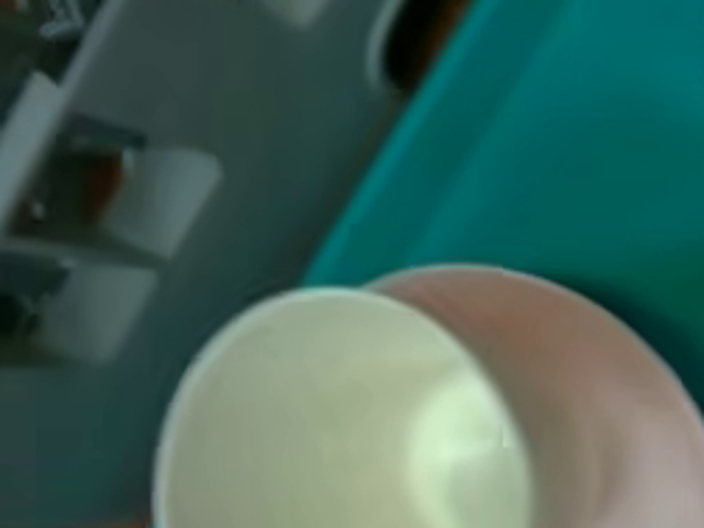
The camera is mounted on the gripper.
* **camera distance point [202, 238] minus point [280, 459]:** 53 mm
* **camera distance point [543, 1] minus point [261, 319]:** 68 mm
* **camera distance point [431, 82] minus point [146, 85]:** 51 mm
* **distance camera to point [252, 459]:** 179 mm
* **Euclidean distance point [202, 238] to point [146, 85]:** 49 mm
* **straight-line distance point [261, 319] to point [280, 459]:** 29 mm
* **point [252, 459]–point [431, 82] distance:** 116 mm
